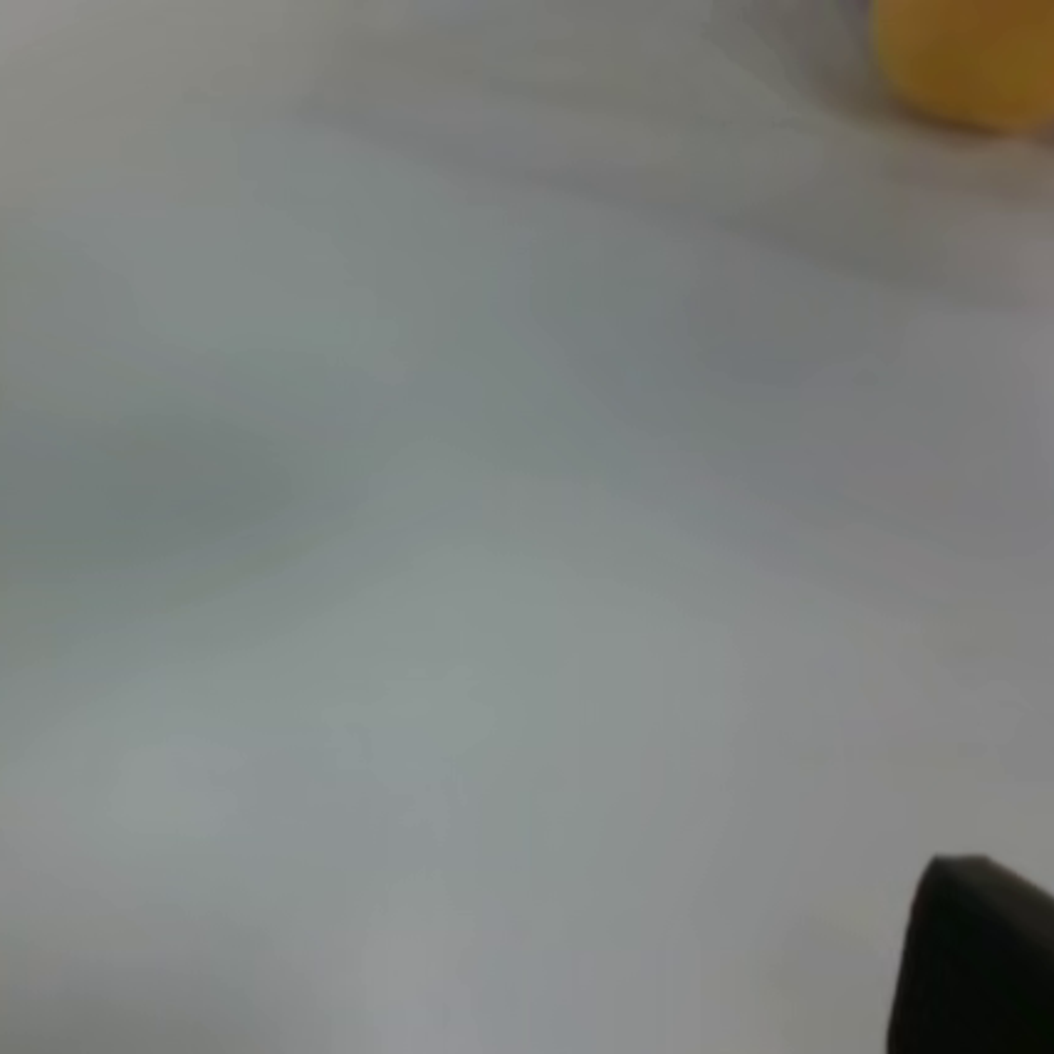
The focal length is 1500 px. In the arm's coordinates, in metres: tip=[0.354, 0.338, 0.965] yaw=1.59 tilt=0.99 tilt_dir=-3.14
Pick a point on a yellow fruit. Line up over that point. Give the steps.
Yellow fruit: pixel (995, 65)
Where the gripper would land: below the picture
Error right in the picture ~ 0.197 m
Error up in the picture ~ 0.334 m
Picture right, in the arm's axes = (cos(yaw), sin(yaw)) = (cos(1.59), sin(1.59)) = (-0.019, 1.000)
Picture up, in the arm's axes = (-sin(yaw), cos(yaw)) = (-1.000, -0.019)
Move = error right * picture right + error up * picture up = 0.197 * (-0.019, 1.000) + 0.334 * (-1.000, -0.019) = (-0.338, 0.191) m
Target = tip + move = (0.354, 0.338) + (-0.338, 0.191) = (0.016, 0.529) m
Length of the move = sqrt((-0.338)**2 + 0.191**2) = 0.388 m
Already lined up (within 0.02 m)? 0.388 >= 0.02, so no
